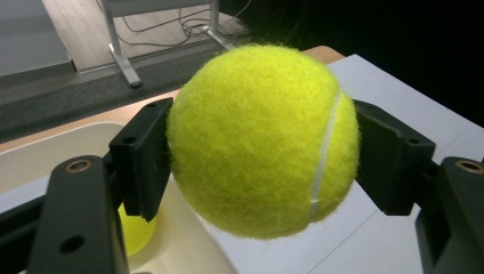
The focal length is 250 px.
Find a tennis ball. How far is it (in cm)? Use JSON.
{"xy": [263, 139], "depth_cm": 7.4}
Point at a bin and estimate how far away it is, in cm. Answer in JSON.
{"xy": [39, 151], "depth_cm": 32.7}
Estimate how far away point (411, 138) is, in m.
0.077
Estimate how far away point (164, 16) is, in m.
2.211
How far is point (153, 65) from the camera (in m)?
1.670
